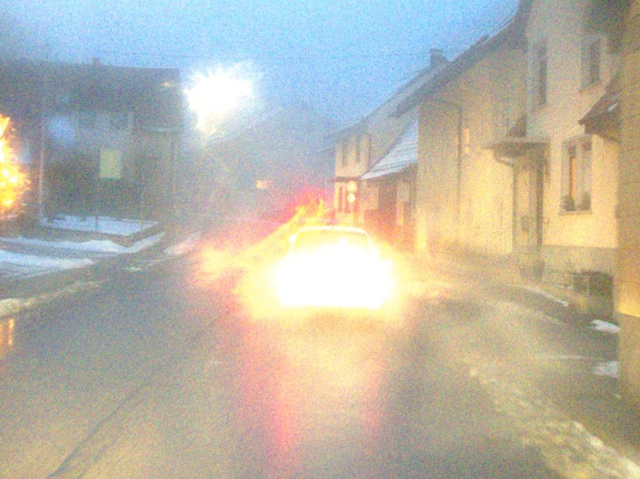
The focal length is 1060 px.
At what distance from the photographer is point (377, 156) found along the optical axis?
5667 cm

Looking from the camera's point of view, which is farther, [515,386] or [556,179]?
[556,179]

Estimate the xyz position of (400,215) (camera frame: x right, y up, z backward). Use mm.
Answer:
(3777, 1050, -49613)

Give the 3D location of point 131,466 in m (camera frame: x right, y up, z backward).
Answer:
(-1.20, -1.38, -6.81)

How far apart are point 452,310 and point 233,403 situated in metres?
10.8

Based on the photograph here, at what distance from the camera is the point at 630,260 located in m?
8.87

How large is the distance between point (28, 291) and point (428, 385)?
12.2 metres

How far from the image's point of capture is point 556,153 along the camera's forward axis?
2633cm

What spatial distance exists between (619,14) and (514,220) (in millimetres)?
21631

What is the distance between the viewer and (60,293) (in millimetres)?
19756

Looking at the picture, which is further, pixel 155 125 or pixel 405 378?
pixel 155 125

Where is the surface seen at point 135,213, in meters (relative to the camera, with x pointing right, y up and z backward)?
(-9.96, 1.36, -57.23)

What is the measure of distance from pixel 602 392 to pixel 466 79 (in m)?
28.6

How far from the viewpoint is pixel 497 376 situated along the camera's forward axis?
404 inches

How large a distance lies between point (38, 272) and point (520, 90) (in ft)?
46.0

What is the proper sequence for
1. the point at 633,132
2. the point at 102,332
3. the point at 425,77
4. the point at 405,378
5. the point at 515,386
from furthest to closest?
the point at 425,77 > the point at 102,332 > the point at 405,378 > the point at 515,386 > the point at 633,132

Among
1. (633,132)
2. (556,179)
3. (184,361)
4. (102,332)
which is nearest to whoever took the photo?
(633,132)

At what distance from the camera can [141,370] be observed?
35.0ft

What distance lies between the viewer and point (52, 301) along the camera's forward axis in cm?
1840

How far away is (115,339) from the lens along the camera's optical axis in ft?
43.5

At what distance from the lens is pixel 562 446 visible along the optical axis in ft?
24.0

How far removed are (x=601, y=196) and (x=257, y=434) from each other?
55.5ft

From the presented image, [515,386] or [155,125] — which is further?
[155,125]
